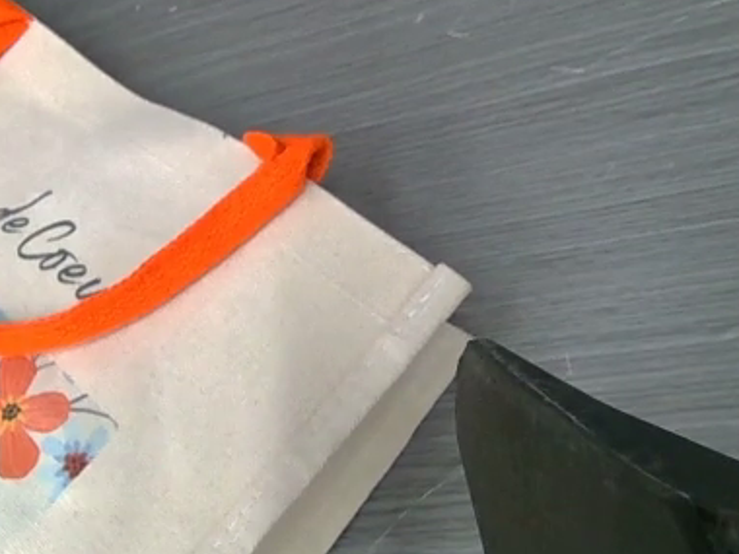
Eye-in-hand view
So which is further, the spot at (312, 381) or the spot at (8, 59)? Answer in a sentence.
My answer is the spot at (8, 59).
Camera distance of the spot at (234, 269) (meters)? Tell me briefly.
0.274 metres from the camera.
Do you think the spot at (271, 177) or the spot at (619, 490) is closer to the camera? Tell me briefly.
the spot at (619, 490)
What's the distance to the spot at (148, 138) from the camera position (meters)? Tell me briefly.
About 0.317 metres from the camera.
